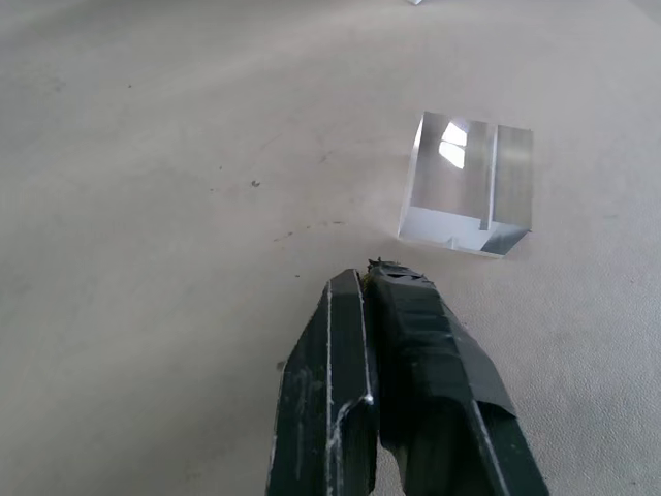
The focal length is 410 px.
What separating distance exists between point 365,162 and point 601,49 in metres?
0.090

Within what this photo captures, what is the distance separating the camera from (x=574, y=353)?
0.095 m

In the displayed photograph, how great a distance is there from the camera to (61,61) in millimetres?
134

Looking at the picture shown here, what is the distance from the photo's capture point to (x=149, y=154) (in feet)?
0.379

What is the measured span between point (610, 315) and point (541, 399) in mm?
29

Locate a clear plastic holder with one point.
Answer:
(467, 186)

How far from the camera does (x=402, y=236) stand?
0.107 metres

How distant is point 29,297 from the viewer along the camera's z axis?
0.098m

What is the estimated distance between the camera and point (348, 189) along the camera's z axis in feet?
0.367

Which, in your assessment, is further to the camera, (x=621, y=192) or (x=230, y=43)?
(x=230, y=43)

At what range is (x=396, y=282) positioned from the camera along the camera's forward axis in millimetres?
84

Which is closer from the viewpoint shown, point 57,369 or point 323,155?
point 57,369

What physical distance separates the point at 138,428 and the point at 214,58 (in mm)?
112

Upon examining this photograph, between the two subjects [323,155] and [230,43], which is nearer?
[323,155]

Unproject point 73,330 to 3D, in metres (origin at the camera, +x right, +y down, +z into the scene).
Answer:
(-0.059, 0.019, 0.095)

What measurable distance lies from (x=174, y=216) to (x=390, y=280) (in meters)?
0.060

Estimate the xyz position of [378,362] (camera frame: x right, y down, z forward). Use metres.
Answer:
(0.009, 0.019, 0.067)

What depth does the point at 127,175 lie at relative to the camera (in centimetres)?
11.2
